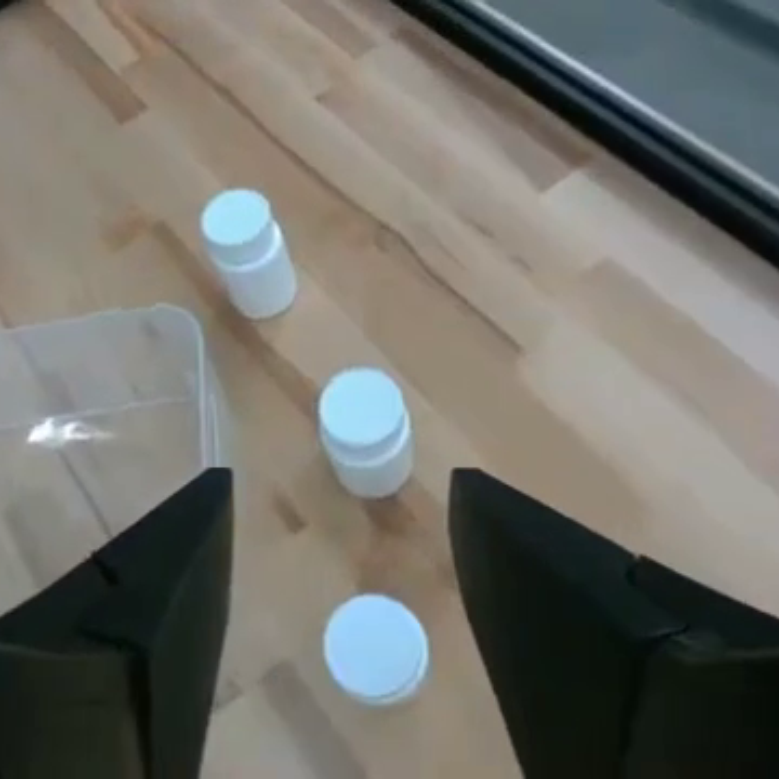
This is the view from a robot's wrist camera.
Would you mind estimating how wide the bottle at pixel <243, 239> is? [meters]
~0.039m
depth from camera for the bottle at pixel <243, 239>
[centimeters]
~35.6cm
